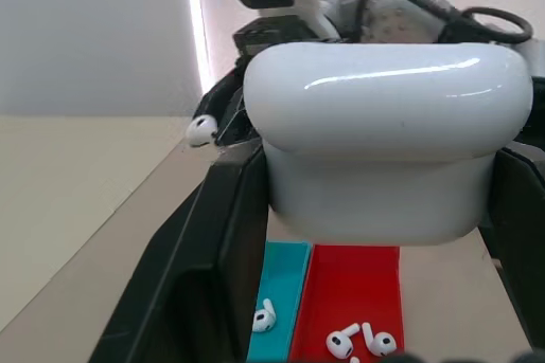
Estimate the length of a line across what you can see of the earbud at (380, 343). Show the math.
True span ~ 2.3 cm
Opposite edges: (364, 335), (395, 351)
Apparent span = sqrt((395 - 364)**2 + (351 - 335)**2) = 35 px
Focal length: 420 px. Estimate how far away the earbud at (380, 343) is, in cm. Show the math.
Depth = focal length * true span / apparent span = 420 * 2.3 / 35 = 27.6 cm
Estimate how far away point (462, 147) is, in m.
0.08
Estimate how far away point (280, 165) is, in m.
0.09
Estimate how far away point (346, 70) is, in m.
0.08
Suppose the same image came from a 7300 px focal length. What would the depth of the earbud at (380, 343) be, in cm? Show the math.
Depth = focal length * true span / apparent span = 7300 * 2.3 / 35 = 479.7 cm
